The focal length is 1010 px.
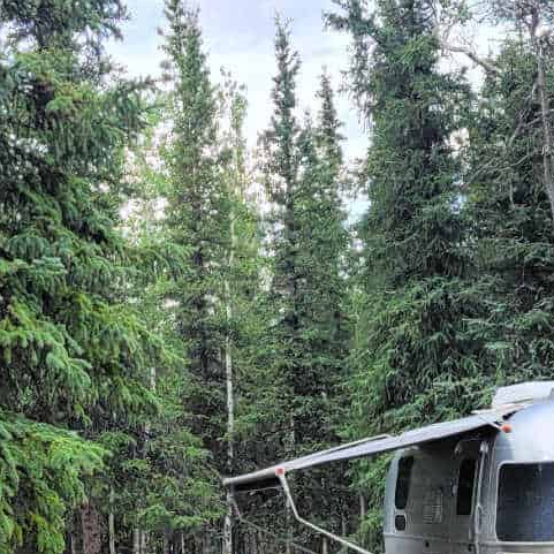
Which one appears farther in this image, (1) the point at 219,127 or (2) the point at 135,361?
(1) the point at 219,127

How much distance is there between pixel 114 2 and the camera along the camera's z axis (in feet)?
21.0

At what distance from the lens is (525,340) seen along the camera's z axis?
58.2 feet

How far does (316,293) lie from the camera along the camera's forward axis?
75.5 feet

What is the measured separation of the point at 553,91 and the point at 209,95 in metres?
8.48

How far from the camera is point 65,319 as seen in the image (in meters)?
5.55

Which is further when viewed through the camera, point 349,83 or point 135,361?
point 349,83

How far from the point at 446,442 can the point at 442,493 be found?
594mm

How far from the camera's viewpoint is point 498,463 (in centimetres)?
967

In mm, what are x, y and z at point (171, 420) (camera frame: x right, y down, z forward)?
(-2060, 2814, 19562)

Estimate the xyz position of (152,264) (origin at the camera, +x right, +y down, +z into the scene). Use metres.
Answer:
(-0.76, -0.07, 6.27)

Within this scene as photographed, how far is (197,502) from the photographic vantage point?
61.9 feet

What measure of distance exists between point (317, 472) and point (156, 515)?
6.50 m

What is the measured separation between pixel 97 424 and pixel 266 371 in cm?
685

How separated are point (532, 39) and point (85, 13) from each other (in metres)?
13.5

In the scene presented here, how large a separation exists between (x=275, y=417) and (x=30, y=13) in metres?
16.6

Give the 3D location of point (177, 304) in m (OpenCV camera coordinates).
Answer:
(-2.37, 0.70, 24.53)

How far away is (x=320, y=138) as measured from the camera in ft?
105

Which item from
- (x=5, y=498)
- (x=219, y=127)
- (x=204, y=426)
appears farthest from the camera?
(x=219, y=127)

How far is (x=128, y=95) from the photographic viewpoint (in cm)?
601

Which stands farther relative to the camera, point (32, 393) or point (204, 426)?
point (204, 426)

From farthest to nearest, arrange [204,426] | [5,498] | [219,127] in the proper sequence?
[219,127]
[204,426]
[5,498]

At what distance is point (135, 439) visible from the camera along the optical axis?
58.7 feet
